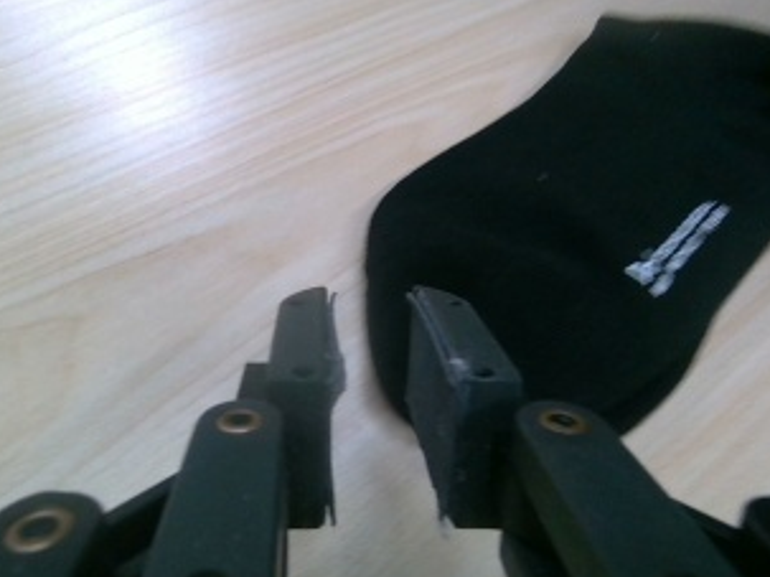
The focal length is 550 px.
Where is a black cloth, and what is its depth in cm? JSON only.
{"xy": [593, 219], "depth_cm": 16.0}
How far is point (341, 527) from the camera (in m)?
0.12
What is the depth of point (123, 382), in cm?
13.2
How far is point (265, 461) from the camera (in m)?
0.07
